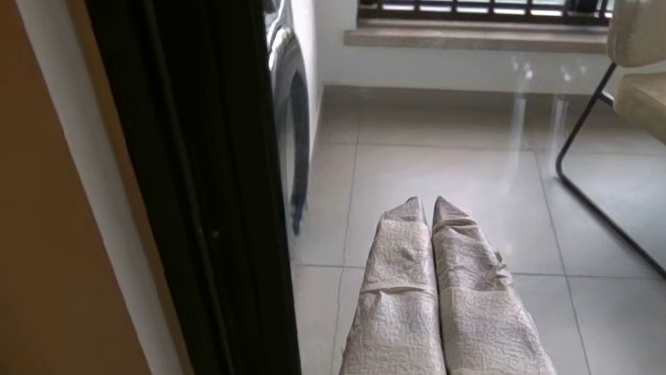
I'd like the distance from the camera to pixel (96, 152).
0.54 m, roughly.
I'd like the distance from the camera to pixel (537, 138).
2.03 m, roughly.
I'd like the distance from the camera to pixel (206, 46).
0.59 m, roughly.
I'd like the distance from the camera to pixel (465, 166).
1.94 m, roughly.
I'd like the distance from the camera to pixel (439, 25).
2.08 m, roughly.
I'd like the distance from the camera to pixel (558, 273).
1.61 m, roughly.
